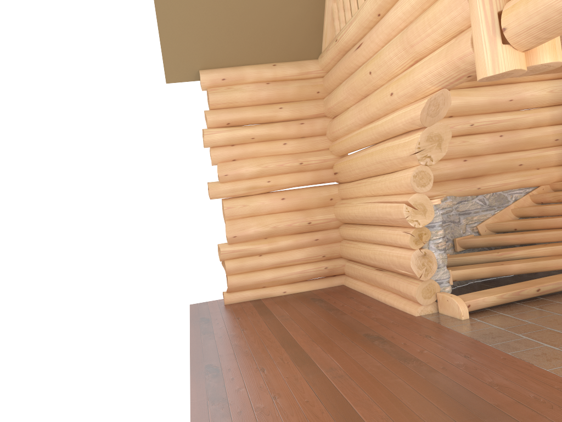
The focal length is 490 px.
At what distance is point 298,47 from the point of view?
9.19m

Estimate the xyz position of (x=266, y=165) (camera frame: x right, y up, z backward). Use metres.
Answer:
(-0.27, 0.86, -9.16)

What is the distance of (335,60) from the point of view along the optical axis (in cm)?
870

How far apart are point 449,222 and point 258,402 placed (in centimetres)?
483

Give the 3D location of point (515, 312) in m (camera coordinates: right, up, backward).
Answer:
(2.91, -1.26, -6.05)

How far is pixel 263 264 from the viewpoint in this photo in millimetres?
9198

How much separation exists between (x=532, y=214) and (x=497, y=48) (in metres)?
4.62

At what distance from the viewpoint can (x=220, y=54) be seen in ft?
29.3

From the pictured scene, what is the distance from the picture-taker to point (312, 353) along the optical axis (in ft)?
18.2

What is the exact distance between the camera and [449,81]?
17.0 ft

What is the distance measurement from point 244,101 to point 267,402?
609cm

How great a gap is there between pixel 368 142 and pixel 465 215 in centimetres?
209

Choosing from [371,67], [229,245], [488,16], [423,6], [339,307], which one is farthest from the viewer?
[229,245]

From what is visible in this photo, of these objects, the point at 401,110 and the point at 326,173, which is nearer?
the point at 401,110

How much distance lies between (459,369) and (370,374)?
814 mm

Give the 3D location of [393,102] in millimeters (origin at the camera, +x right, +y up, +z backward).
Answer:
(1484, 1426, -6404)

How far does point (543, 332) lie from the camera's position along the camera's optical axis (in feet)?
17.0

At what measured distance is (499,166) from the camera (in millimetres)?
8017

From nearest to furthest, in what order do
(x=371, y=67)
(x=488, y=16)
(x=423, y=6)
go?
(x=488, y=16)
(x=423, y=6)
(x=371, y=67)

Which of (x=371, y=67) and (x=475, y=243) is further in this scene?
(x=475, y=243)

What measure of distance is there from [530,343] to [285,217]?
512cm

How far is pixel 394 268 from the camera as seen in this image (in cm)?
702

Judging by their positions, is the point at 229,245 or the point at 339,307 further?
the point at 229,245
